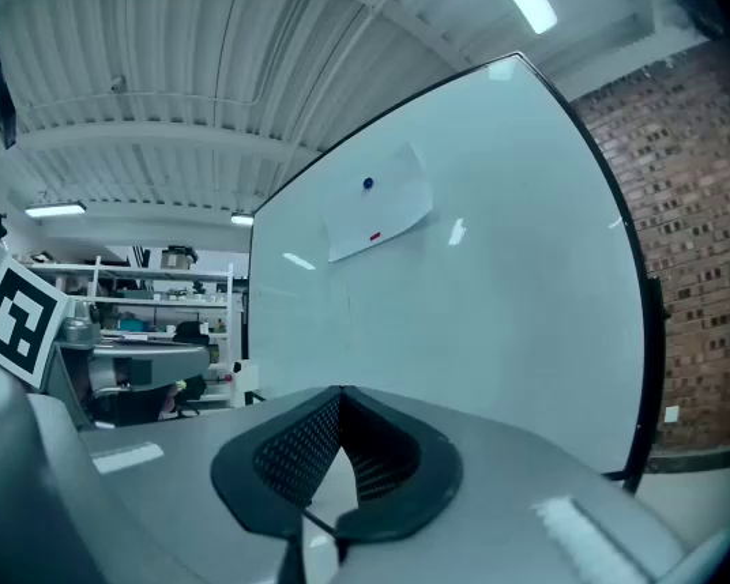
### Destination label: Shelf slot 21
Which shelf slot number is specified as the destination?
The specified destination is shelf slot 21.

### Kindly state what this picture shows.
The picture shows a wide-angle view of a robotic gripper in front of a large whiteboard in a workshop-like room.

### Please give distance of the paper at x=376, y=206 from the spot at x=258, y=387. Give it in centimetres.
77.9 centimeters.

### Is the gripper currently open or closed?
The gripper is closed, as the tips of its fingers are touching.

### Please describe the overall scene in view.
The view shows an indoor workspace with a large, dark-framed whiteboard, on which a sheet of paper is held by a round, dark blue object. A brick wall stands to the right, while shelves holding assorted items and a black-and-white square marker appear to the left. Dark gripper fingers are visible in the foreground beneath a ribbed ceiling with bright lights.

### Which has the larger depth value, the spot at x=267, y=394 or the paper at x=376, y=206?
The spot at x=267, y=394.

